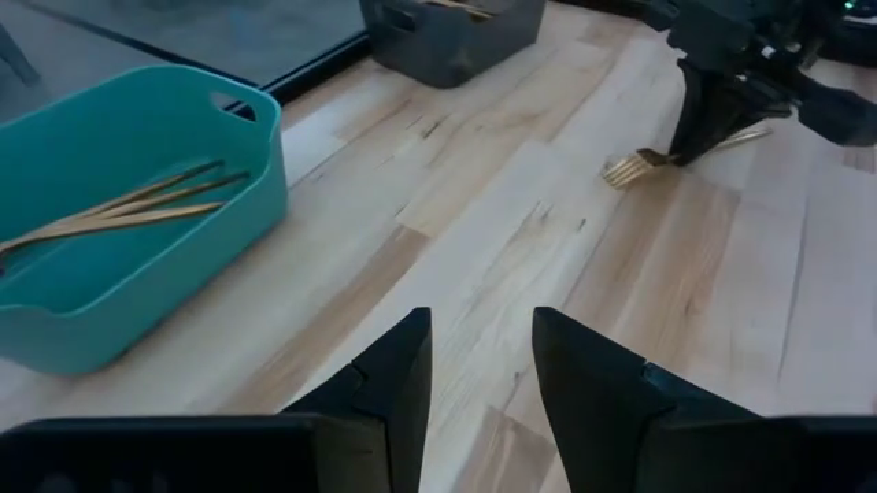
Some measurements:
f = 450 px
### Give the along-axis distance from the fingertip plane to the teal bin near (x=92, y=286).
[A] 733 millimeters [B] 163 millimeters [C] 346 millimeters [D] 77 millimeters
[B] 163 millimeters

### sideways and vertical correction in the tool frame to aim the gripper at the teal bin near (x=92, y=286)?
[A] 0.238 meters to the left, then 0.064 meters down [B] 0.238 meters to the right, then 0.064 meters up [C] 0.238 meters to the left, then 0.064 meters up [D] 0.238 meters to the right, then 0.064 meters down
[A] 0.238 meters to the left, then 0.064 meters down

